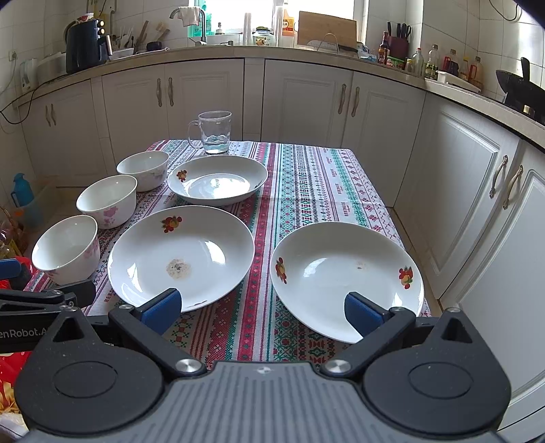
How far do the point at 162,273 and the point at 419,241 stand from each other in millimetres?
1085

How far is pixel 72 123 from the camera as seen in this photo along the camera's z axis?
104.5 centimetres

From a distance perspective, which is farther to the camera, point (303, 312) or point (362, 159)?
point (362, 159)

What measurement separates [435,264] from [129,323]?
107.0 centimetres

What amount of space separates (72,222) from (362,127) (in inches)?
45.14

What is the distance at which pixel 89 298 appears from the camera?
0.476 feet

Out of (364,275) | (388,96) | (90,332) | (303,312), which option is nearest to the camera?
(90,332)

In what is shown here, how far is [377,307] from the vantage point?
0.10m

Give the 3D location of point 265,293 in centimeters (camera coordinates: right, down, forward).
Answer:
(0.1, 6.6, 28.2)

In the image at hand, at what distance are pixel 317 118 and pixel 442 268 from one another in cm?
82.6

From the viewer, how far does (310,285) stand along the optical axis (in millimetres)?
288

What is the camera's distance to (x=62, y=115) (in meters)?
1.01

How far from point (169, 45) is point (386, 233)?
5.384 feet

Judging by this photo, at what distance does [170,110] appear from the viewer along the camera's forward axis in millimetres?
1039

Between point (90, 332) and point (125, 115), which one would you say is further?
point (125, 115)

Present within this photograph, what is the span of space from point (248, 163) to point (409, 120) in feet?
3.14

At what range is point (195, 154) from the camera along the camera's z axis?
1.938 ft

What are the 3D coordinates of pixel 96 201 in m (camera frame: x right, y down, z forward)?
(-0.291, -0.057, 0.369)

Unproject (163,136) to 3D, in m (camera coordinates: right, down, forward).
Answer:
(-0.505, -0.491, 1.126)

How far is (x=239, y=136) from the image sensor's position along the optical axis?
112.0 centimetres

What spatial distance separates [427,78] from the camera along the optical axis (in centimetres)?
77.5

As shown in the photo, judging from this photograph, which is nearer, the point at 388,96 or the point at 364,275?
the point at 364,275

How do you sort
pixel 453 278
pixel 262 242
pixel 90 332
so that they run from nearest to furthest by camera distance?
pixel 90 332
pixel 262 242
pixel 453 278
